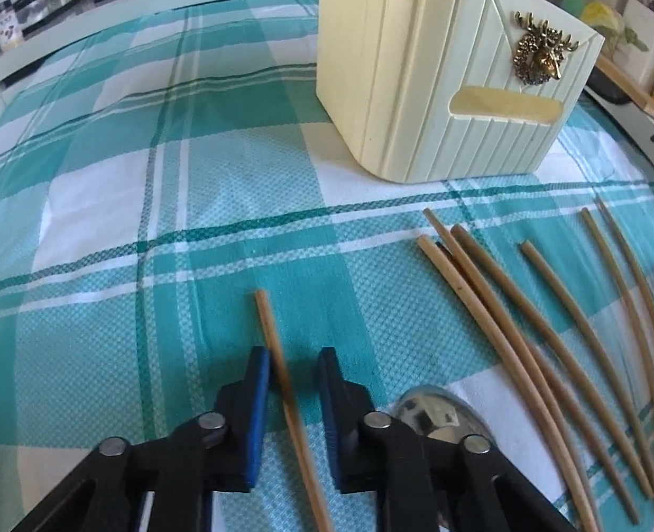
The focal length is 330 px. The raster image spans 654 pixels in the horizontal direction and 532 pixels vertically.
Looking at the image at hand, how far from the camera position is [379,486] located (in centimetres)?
6.3

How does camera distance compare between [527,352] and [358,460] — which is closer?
[358,460]

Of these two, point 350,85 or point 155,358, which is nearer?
point 155,358

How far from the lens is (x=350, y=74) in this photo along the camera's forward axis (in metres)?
0.16

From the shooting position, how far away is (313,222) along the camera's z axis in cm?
16.0

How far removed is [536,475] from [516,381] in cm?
4.7

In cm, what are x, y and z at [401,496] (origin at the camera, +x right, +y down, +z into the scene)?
(1.7, 4.7, 5.4)

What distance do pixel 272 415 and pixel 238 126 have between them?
6.87 inches

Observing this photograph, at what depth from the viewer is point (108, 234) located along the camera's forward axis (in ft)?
0.48

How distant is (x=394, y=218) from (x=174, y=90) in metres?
0.21

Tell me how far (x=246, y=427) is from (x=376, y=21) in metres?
0.16

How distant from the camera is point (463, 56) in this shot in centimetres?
11.2

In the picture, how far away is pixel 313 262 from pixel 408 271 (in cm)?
4.4

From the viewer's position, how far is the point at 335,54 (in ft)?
0.56

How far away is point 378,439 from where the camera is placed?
2.91 inches

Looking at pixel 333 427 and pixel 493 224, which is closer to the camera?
pixel 333 427

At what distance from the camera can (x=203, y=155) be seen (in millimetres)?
179

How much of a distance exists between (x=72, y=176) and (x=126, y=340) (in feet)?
0.45

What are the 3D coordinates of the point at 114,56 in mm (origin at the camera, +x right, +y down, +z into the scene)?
(-253, -266, 280)

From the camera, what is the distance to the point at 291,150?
0.19 meters

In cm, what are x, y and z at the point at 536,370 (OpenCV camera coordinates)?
(9.9, 4.7, 12.3)

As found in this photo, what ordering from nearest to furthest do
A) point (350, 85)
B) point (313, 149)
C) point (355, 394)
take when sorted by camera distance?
point (355, 394) → point (350, 85) → point (313, 149)

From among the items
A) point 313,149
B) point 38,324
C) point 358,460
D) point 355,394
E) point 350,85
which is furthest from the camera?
point 313,149
